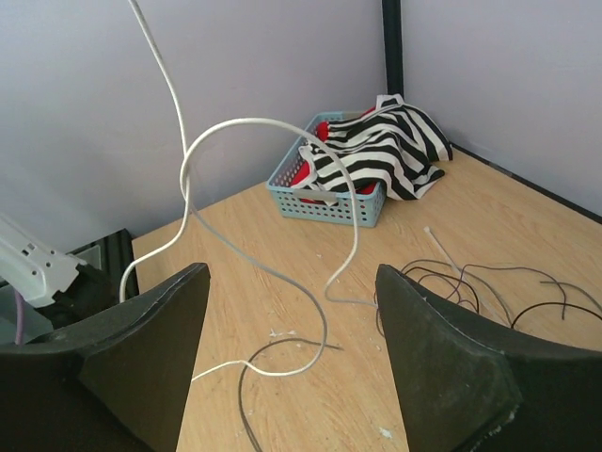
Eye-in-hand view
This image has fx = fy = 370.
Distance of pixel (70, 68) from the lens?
63.7 centimeters
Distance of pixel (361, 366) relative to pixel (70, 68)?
68.5 centimeters
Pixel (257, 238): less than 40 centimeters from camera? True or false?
false
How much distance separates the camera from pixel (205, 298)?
14.3 centimeters
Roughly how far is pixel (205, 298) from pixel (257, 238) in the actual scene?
57.7 centimeters
